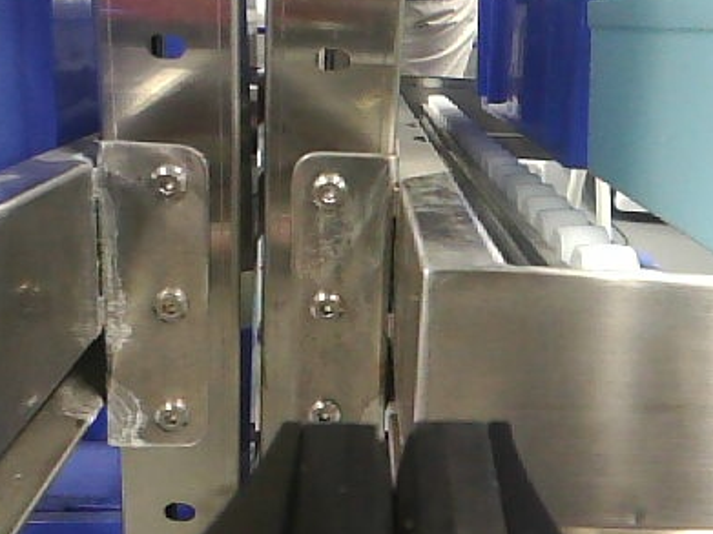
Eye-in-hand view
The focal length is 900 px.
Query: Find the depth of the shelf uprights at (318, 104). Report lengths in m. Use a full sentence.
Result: Looking through the camera, the shelf uprights at (318, 104) are about 0.329 m away.
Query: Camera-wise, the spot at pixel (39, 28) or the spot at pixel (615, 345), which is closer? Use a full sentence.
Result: Checking the spot at pixel (39, 28) against the spot at pixel (615, 345), the one with less depth is the spot at pixel (615, 345).
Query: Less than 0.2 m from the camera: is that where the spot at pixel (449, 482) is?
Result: yep
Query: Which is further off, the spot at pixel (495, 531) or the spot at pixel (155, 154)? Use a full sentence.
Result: As for the spot at pixel (495, 531) and the spot at pixel (155, 154), the farther away is the spot at pixel (155, 154).
